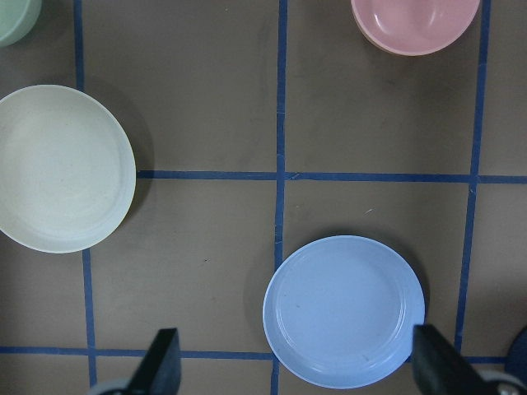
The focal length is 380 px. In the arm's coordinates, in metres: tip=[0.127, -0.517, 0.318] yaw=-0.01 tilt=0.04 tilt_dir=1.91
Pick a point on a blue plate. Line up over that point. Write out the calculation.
Blue plate: pixel (343, 311)
Spot straight below the gripper: (279, 225)
Error right in the picture ≈ 0.080 m
Error up in the picture ≈ -0.114 m
Picture right, in the arm's axes = (cos(yaw), sin(yaw)) = (cos(-0.01), sin(-0.01)) = (1.000, -0.010)
Picture up, in the arm's axes = (-sin(yaw), cos(yaw)) = (0.010, 1.000)
Move = error right × picture right + error up × picture up = 0.080 × (1.000, -0.010) + (-0.114) × (0.010, 1.000) = (0.079, -0.115) m
Goal = tip + move = (0.127, -0.517) + (0.079, -0.115) = (0.206, -0.632) m
Distance to move = √(0.079² + (-0.115)²) = 0.140 m
Lined up before the move (within 0.02 m)? 0.140 ≥ 0.02, so no
